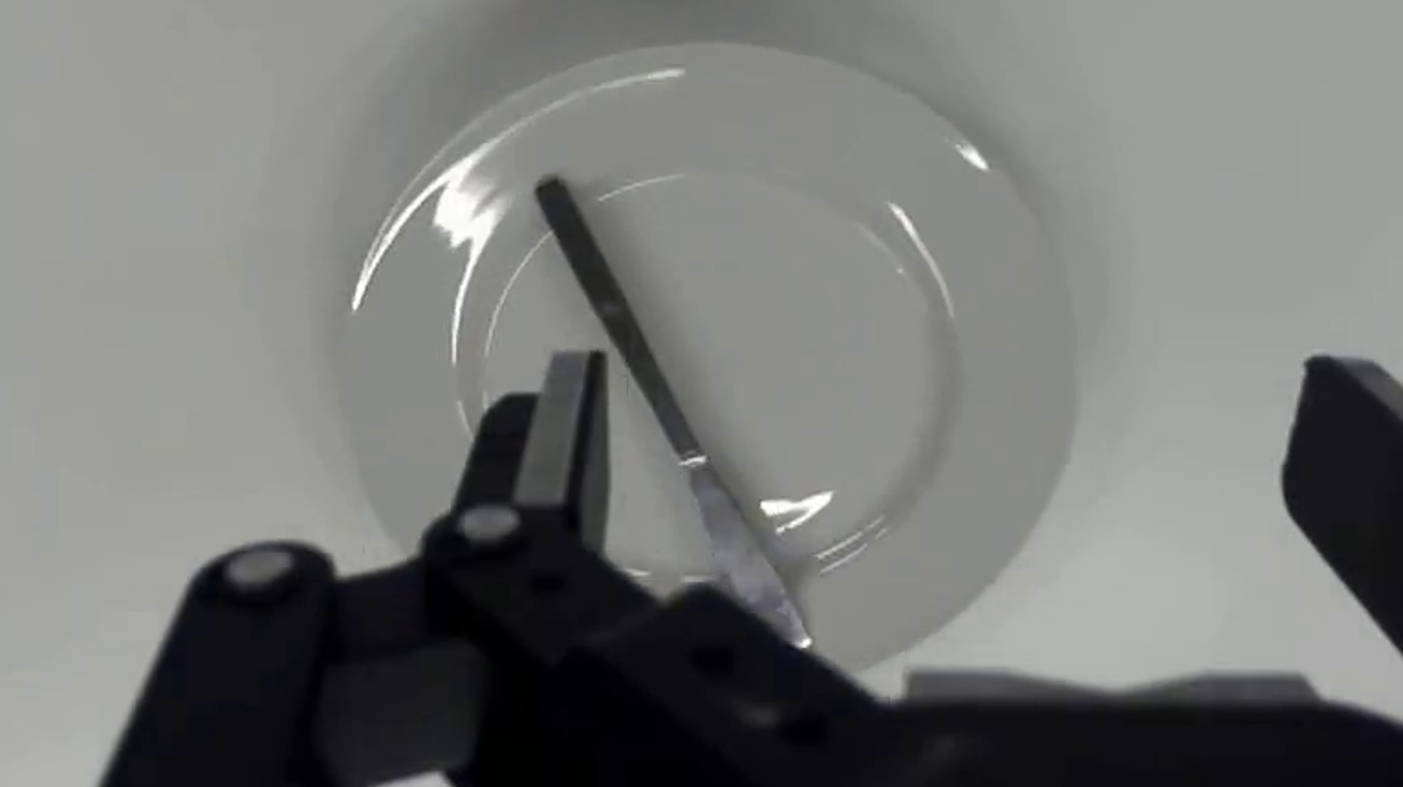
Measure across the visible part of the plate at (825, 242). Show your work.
True size ≈ 24.7 cm
Opposite edges: (377, 235), (1070, 429)
Size in the image = √((1070 − 377)² + (429 − 235)²) = 720 px
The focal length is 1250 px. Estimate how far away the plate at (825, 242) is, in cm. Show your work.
Depth = focal length × true size ÷ size in the image = 1250 × 24.7 ÷ 720 = 42.9 cm
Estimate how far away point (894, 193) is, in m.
0.423
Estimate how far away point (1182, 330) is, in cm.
44.8
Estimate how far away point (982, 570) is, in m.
0.454
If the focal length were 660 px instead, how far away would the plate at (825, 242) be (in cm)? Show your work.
Depth = focal length × true size ÷ size in the image = 660 × 24.7 ÷ 720 = 22.6 cm
